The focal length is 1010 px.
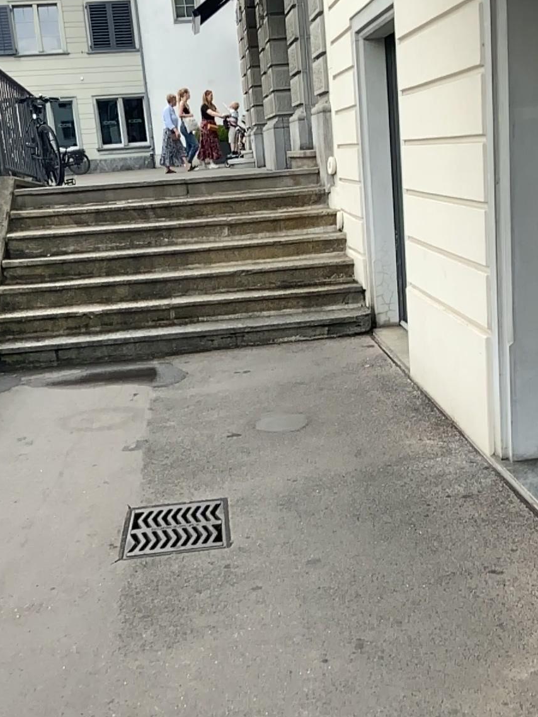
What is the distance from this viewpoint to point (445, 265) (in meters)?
4.88

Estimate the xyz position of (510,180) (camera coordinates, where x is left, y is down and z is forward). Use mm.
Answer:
(-996, -734, 4116)

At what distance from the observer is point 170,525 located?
3.98 m

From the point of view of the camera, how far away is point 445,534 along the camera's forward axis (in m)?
3.64

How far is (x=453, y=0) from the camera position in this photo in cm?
441

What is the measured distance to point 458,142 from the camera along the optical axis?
177 inches

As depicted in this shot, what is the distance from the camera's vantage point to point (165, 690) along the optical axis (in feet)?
9.03

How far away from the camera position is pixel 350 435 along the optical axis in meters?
4.96

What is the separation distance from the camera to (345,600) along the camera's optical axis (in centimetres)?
319

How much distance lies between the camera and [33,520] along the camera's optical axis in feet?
13.8

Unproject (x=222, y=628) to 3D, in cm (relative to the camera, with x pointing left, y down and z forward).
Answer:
(14, 84, 309)

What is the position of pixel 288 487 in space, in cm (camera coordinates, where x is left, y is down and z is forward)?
(-9, 56, 431)
